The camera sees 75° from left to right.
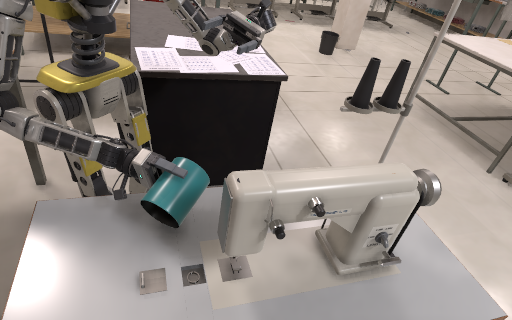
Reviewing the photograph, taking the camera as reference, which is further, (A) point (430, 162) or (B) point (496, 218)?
(A) point (430, 162)

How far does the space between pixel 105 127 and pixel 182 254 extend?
1.950 m

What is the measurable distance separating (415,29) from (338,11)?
3.130 meters

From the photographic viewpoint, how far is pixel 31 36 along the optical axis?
3.550 metres

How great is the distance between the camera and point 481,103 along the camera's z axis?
4070mm

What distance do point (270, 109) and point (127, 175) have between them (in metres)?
1.174

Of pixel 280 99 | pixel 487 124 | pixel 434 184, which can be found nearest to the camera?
pixel 434 184

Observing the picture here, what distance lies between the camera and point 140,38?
6.066ft

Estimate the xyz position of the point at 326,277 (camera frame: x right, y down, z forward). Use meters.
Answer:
(0.167, 0.278, 0.788)

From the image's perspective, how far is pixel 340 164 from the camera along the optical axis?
2.524m

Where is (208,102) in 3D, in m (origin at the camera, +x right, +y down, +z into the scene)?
(-0.248, -0.300, 1.737)

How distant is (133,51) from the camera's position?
1.684 meters

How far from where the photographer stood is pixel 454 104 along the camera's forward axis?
3902 millimetres

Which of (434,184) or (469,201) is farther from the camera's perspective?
(469,201)

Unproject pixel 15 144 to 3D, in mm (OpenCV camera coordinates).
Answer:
(-1537, -99, 2126)

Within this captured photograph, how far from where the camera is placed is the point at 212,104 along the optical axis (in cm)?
175.1

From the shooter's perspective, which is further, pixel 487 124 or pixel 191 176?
pixel 487 124

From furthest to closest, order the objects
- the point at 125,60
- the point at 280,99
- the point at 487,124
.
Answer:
the point at 487,124 → the point at 280,99 → the point at 125,60

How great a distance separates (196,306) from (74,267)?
0.275 m

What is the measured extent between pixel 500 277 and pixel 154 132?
2.077 meters

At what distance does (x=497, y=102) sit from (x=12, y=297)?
5.093m

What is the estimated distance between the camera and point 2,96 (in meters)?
0.771

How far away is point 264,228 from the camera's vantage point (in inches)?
25.55
